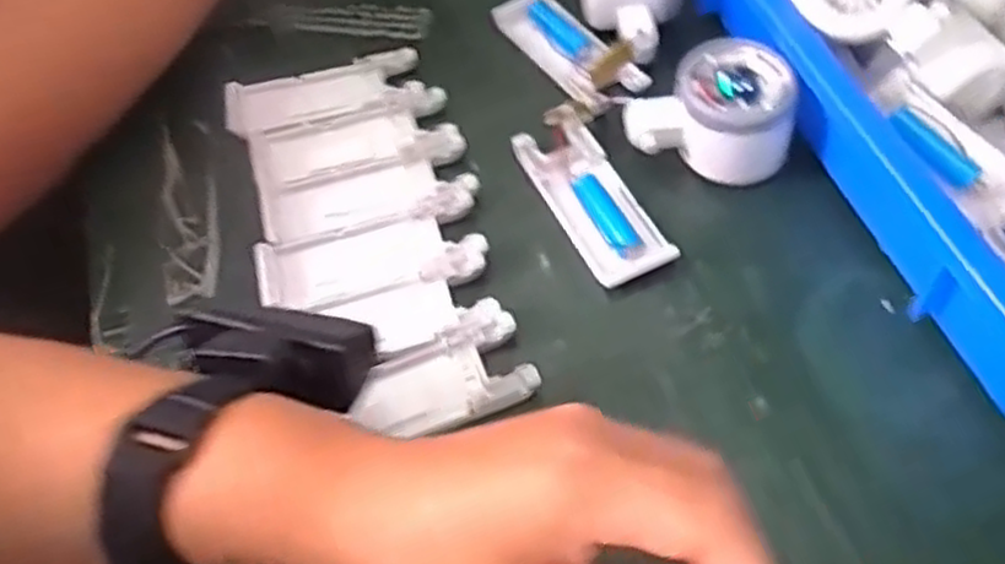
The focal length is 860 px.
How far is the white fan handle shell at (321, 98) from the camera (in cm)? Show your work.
Edge pixels: (224, 106), (415, 67)
Actual size ≈ 11.2 cm
Size in pixels = √((415 - 224)² + (106 - 67)²) = 195 px
Distance = focal length × actual size / size in pixels = 860 × 11.2 / 195 = 49.4 cm
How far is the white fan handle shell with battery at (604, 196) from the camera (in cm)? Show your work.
Edge pixels: (522, 133), (625, 285)
Actual size ≈ 9.4 cm
Size in pixels = √((625 - 522)² + (285 - 133)²) = 184 px
Distance = focal length × actual size / size in pixels = 860 × 9.4 / 184 = 43.9 cm
